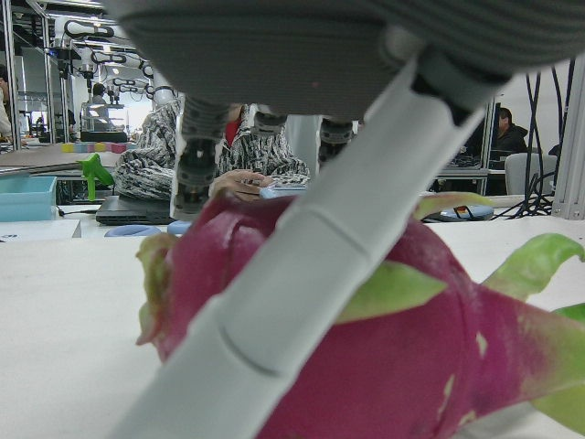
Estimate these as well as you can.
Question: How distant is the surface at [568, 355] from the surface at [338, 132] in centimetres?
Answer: ~11.3 cm.

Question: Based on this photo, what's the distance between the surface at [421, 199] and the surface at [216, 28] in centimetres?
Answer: ~12.9 cm.

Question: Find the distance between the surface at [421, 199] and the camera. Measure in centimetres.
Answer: ~18.2 cm.

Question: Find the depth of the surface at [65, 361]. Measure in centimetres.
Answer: ~23.3 cm.

